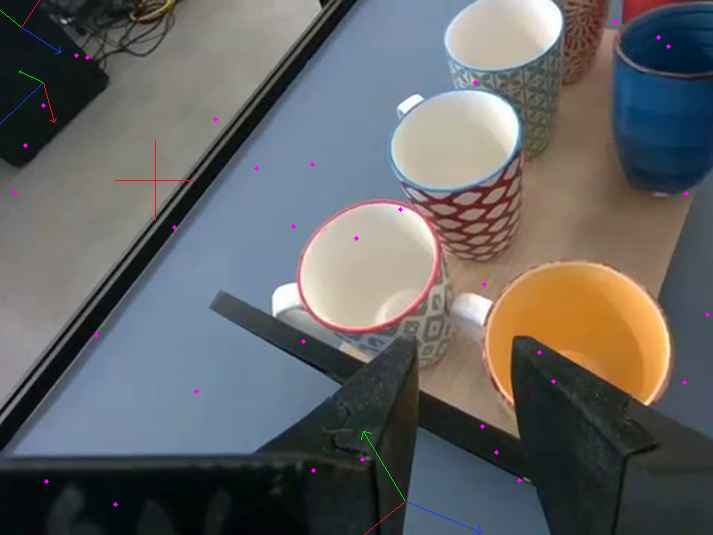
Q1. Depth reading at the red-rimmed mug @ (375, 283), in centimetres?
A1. 33.2 centimetres.

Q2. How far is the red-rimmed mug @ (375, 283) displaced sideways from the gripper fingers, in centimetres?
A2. 4.3 centimetres left.

